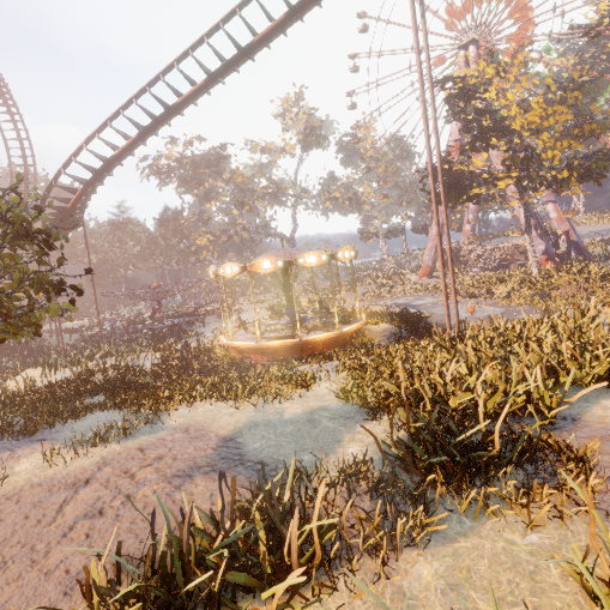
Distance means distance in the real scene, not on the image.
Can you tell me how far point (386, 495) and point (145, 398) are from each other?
26.7ft

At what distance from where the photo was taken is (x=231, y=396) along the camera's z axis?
443 inches

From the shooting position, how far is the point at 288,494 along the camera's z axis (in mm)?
5078

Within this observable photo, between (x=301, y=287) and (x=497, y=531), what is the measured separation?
185 feet

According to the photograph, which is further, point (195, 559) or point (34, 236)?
point (34, 236)

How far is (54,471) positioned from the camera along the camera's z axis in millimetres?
8110

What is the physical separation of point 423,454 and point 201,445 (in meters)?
4.68

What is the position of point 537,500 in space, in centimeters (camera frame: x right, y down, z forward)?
(312, 261, 544)

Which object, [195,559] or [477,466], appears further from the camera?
[477,466]

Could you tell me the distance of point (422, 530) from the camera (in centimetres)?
498

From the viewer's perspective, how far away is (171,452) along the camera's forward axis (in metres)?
8.30

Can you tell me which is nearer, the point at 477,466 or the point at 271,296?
the point at 477,466

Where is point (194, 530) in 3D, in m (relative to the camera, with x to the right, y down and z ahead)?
(-1.38, 2.78, 4.97)

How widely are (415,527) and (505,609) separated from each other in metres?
1.12

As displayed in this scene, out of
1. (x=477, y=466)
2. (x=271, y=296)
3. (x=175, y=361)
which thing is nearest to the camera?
(x=477, y=466)

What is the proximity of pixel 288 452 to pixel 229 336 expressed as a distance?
11849mm

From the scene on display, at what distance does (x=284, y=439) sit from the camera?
8249 mm

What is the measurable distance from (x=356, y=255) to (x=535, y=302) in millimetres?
15575

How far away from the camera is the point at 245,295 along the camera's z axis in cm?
6204

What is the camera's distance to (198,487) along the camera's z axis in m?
6.89

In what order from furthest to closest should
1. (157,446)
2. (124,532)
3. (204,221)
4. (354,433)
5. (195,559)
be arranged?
(204,221) → (157,446) → (354,433) → (124,532) → (195,559)

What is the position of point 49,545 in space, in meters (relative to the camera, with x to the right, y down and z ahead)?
(-3.77, 3.53, 5.86)

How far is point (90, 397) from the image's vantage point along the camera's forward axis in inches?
619
